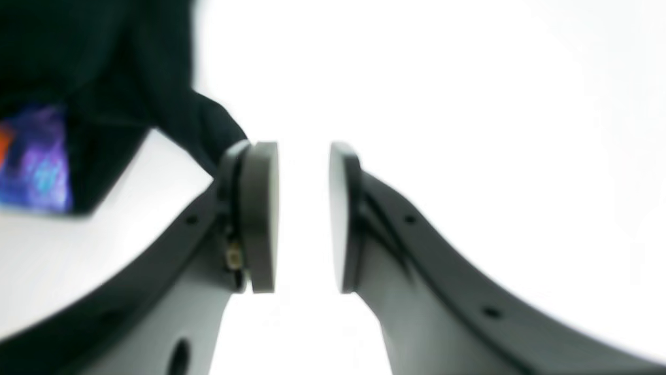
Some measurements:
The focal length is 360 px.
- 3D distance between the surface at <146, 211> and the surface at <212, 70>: 11.5 cm
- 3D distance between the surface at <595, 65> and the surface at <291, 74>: 29.7 cm
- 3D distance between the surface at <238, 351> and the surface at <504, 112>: 29.3 cm
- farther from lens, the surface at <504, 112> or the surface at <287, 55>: the surface at <504, 112>
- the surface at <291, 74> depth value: 28.0 cm
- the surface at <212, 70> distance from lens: 26.3 cm
